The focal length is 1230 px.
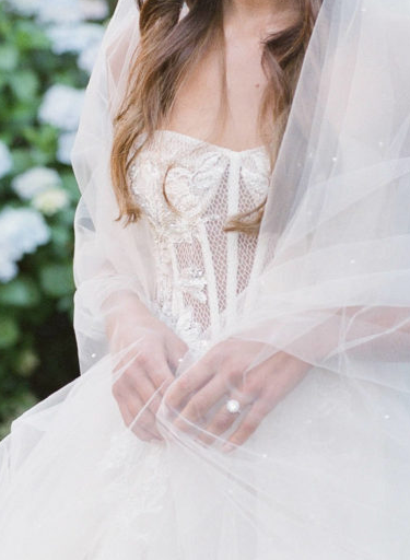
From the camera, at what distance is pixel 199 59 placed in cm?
206

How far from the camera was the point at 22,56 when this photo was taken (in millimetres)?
4756

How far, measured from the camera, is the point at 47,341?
4.81 metres

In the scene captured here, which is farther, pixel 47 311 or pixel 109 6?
pixel 109 6

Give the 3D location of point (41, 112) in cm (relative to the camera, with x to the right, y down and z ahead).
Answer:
(-60, -61, 451)

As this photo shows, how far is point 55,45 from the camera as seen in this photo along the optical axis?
473 centimetres

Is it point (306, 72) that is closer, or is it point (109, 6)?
point (306, 72)

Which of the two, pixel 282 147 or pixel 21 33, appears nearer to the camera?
pixel 282 147

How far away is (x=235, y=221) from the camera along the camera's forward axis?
75.6 inches

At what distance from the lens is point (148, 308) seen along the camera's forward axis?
6.68 ft

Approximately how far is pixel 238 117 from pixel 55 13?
304cm

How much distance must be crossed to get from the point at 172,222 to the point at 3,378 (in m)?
2.73

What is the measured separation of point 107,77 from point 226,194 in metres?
0.42

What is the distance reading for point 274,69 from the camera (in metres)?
1.92

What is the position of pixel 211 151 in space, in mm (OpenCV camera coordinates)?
(10, -203, 1948)

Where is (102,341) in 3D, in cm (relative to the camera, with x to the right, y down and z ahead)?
(-18, 11, 213)

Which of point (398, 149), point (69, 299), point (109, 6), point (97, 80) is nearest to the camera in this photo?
point (398, 149)

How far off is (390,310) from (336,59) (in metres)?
0.38

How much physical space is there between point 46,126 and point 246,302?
2.70 meters

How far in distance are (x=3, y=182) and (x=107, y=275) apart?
2.42 meters

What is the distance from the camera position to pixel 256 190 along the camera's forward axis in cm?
192

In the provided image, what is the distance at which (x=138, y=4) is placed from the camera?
2.18 m

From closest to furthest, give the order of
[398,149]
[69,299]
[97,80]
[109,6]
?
1. [398,149]
2. [97,80]
3. [69,299]
4. [109,6]
